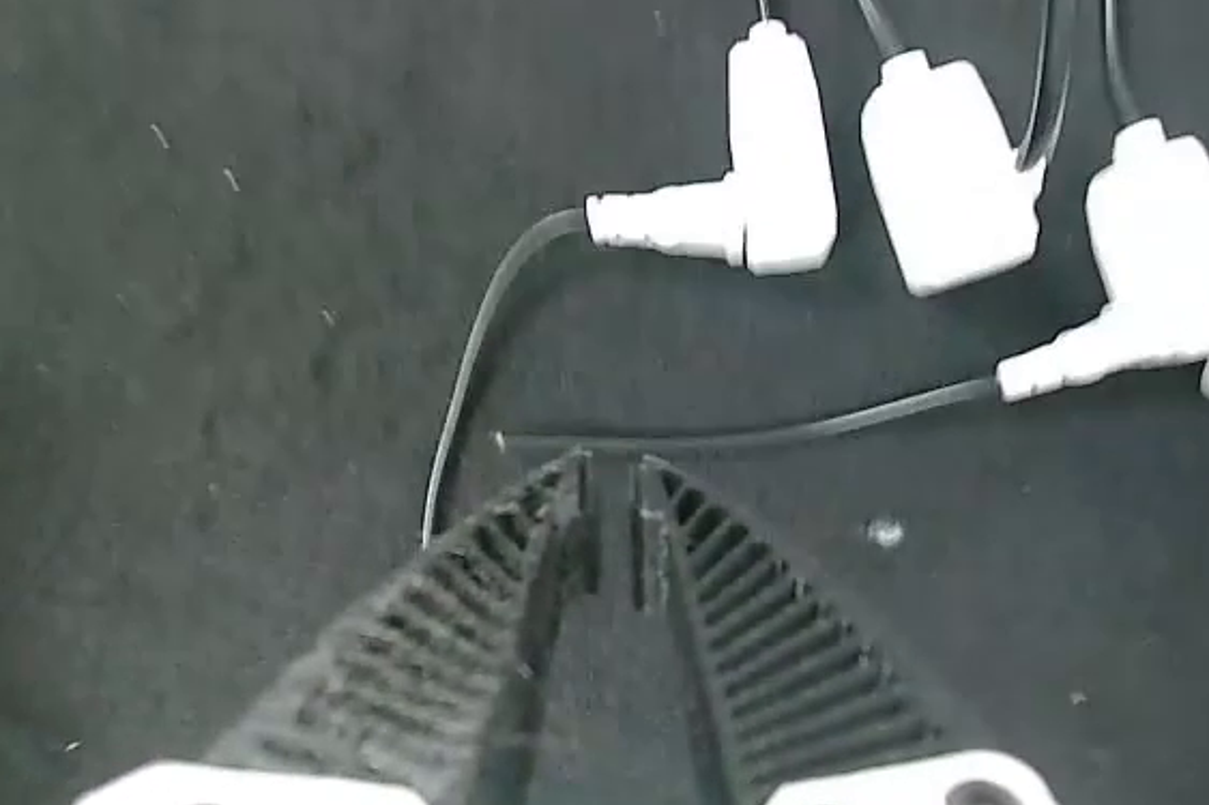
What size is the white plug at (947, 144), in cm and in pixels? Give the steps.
Actual span: about 5.9 cm
Opposite edges: (916, 51), (991, 275)
Span in the image = sqrt((991 - 916)^2 + (275 - 51)^2) = 236 px
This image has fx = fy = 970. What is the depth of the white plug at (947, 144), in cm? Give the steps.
Distance = focal length * actual span / span in the image = 970 * 5.9 / 236 = 24.2 cm
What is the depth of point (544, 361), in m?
0.254
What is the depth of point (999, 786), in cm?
7.7
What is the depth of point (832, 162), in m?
0.255
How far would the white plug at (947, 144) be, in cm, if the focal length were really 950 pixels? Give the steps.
Distance = focal length * actual span / span in the image = 950 * 5.9 / 236 = 23.8 cm
